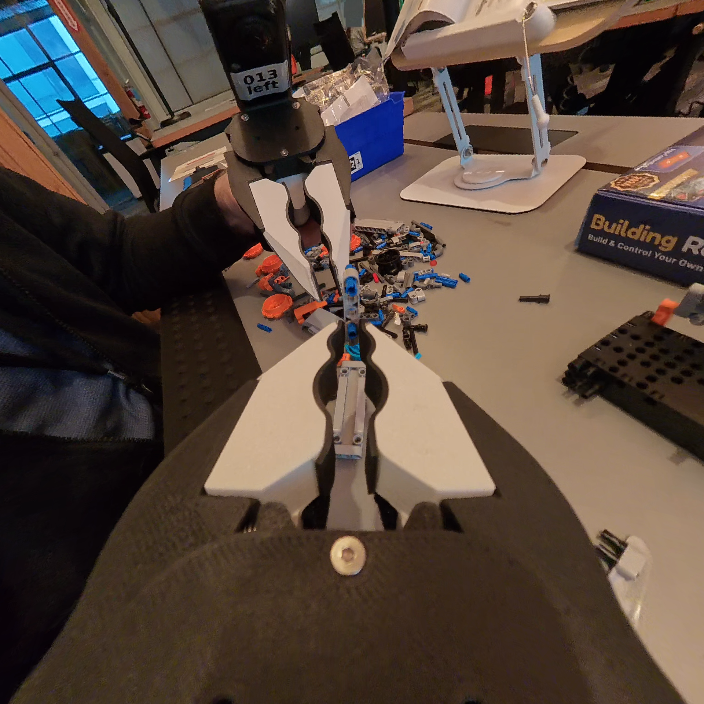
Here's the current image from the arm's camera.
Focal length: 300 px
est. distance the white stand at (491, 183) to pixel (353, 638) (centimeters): 52.5
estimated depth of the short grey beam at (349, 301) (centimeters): 13.6
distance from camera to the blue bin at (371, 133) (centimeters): 57.4
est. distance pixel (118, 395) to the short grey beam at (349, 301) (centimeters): 29.2
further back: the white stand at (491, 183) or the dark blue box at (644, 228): white stand
